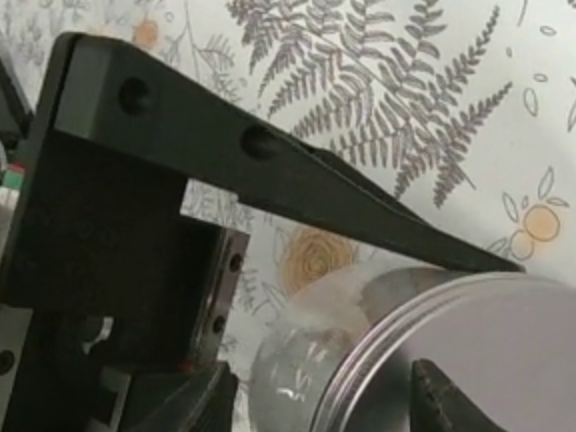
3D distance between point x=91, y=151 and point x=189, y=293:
0.067 m
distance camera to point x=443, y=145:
0.283 m
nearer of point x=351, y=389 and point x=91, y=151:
Point x=351, y=389
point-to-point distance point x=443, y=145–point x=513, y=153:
0.028 m
